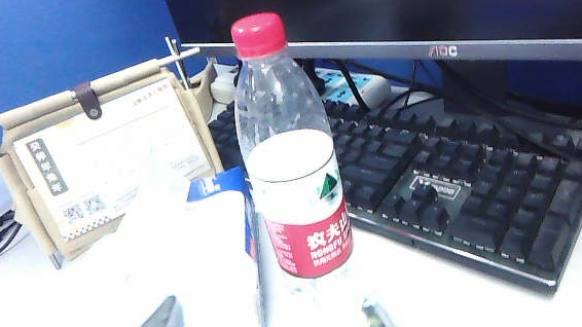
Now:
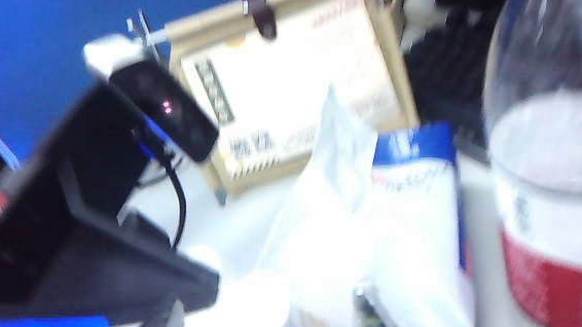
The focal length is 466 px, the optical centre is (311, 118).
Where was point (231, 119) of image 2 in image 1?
[64, 190]
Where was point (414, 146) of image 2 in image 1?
[217, 184]
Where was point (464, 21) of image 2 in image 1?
hidden
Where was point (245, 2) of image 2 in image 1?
[72, 92]
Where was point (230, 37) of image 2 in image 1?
[60, 120]
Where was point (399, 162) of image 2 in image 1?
[206, 197]
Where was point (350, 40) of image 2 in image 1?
[164, 115]
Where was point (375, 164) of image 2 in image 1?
[188, 200]
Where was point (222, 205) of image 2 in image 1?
[59, 266]
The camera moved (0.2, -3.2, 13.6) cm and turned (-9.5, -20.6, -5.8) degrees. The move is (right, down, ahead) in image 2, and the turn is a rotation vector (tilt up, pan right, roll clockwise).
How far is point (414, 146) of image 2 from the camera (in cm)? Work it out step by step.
Same point in image 1: (217, 184)
Lens distortion: small
Without the rotation = (217, 184) rotated by (9.5, 20.6, 5.8) degrees = (384, 104)
Disparity in y = 104 − 146 = -42 px
Pixels from centre = 104 − 118 = -14 px
Depth = (focal length × move down − pixels from centre × move ahead) / disparity = (466 × (-3.2) − (-14) × 13.6) / (-42) = (-1491.2 − (-190.4)) / (-42) = -1300.8 / (-42) = 31.0 cm
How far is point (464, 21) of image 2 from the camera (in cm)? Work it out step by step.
Same point in image 1: hidden, so can't triangulate
Depth by eye ≈ 48.5 cm
